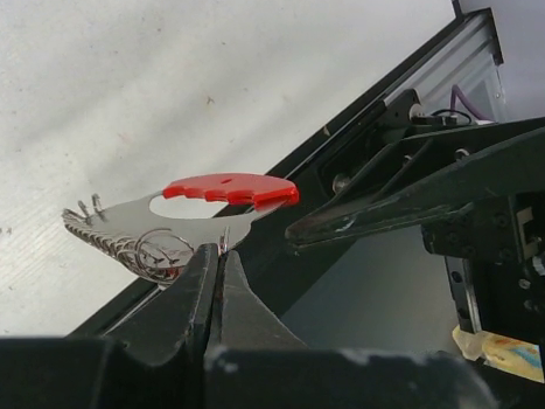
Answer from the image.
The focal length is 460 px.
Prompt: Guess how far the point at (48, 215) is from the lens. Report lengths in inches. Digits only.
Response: 15.7

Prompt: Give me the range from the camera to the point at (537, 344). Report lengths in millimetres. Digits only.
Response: 204

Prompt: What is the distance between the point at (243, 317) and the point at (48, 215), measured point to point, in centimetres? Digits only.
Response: 37.0

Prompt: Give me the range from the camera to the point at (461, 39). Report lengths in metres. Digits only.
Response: 0.706

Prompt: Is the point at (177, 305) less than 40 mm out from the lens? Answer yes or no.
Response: No.

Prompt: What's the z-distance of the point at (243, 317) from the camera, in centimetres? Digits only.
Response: 8.8

